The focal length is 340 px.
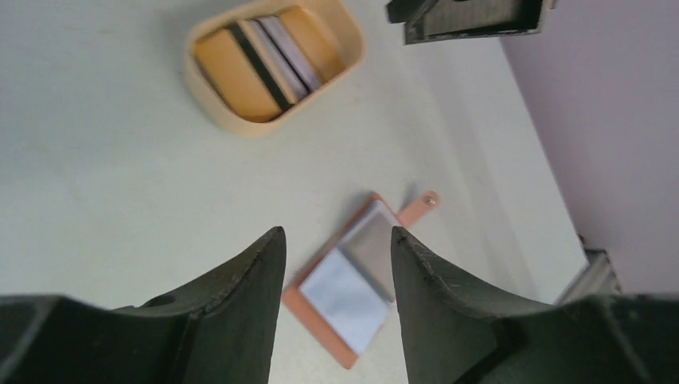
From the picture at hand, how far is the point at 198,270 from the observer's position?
0.944ft

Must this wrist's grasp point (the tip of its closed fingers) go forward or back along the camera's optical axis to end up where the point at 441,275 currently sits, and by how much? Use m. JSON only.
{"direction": "back", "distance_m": 0.059}

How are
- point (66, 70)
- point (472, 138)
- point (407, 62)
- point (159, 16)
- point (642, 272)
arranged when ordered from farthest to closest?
point (642, 272), point (472, 138), point (407, 62), point (159, 16), point (66, 70)

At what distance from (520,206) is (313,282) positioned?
38.6 cm

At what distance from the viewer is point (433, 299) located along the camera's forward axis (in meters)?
0.081

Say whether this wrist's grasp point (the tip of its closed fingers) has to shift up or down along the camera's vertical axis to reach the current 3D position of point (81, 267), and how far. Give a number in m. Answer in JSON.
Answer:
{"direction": "down", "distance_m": 0.036}

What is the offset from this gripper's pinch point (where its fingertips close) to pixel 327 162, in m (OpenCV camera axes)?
(-0.014, -0.051, 0.223)

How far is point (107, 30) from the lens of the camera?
11.27 inches

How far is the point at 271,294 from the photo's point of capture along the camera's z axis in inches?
4.54

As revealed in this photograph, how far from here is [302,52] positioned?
1.192 ft

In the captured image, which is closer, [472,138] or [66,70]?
[66,70]

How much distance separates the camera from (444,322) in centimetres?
7.2

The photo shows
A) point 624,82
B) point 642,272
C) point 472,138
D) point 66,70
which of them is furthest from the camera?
point 642,272

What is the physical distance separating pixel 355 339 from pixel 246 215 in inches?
6.32

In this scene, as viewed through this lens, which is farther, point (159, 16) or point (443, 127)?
point (443, 127)

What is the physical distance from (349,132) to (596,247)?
59.4cm

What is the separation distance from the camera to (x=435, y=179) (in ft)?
1.492

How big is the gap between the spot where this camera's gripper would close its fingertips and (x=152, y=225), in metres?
0.197

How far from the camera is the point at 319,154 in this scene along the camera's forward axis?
369mm

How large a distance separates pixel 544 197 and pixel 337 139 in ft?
1.349

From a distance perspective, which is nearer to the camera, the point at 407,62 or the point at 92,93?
the point at 92,93

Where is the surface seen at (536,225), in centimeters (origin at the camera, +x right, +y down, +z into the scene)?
(31.7, 5.2, 55.7)

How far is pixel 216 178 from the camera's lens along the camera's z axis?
309 mm

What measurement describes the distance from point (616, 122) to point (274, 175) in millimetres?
590

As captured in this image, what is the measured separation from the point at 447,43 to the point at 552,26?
222 millimetres

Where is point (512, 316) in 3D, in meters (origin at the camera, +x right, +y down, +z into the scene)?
(0.022, 0.016, 0.044)

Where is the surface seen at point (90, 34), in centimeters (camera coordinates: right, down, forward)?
(-20.5, -13.1, 27.9)
